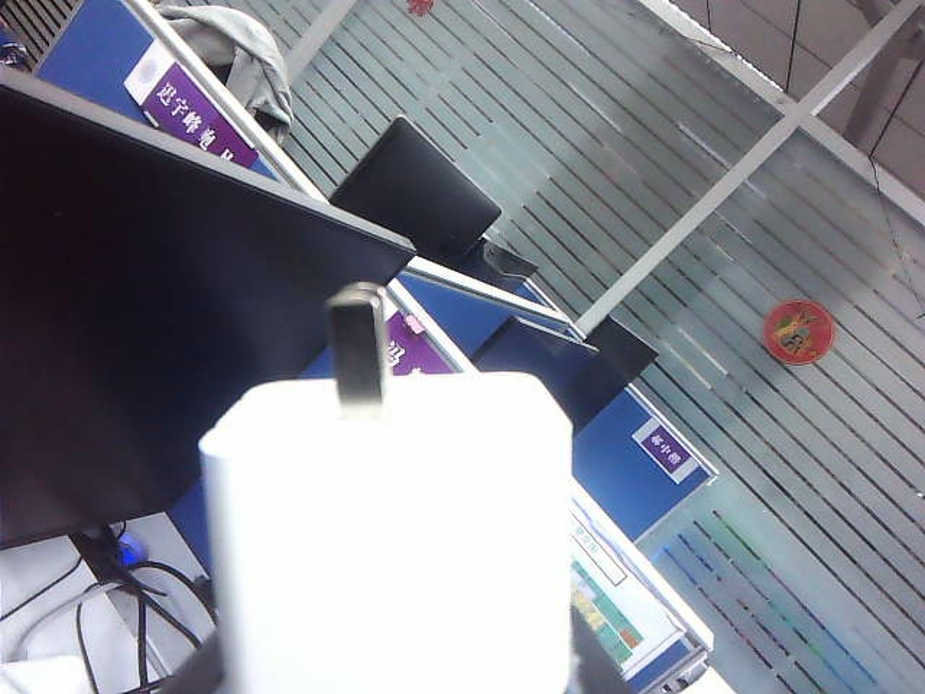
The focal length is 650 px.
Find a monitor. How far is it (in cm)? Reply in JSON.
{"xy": [402, 187], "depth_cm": 120.7}
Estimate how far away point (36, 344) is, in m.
0.35
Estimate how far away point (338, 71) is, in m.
2.10
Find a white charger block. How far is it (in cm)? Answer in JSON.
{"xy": [390, 548], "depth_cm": 7.8}
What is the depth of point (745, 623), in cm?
152.1
